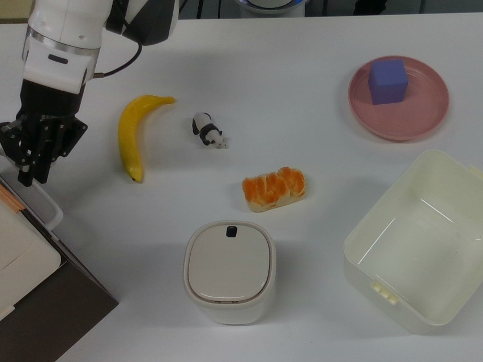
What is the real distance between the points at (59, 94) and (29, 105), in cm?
4.2
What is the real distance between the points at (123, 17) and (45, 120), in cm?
17.6
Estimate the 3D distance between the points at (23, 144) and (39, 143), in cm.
2.8
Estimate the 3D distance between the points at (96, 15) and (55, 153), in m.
0.226
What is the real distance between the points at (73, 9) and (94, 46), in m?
0.055
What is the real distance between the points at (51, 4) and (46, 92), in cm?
11.3
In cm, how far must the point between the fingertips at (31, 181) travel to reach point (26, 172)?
3.1
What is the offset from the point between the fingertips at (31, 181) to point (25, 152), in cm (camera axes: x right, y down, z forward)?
0.8, -4.0, -3.3
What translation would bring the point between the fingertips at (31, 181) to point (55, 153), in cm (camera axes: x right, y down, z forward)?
3.9, -4.1, -0.9
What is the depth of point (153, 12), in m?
0.697
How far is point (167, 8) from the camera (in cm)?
70.5
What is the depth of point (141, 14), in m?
0.694
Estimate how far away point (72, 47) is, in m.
0.622
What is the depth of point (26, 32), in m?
0.625
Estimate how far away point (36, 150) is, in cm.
69.7
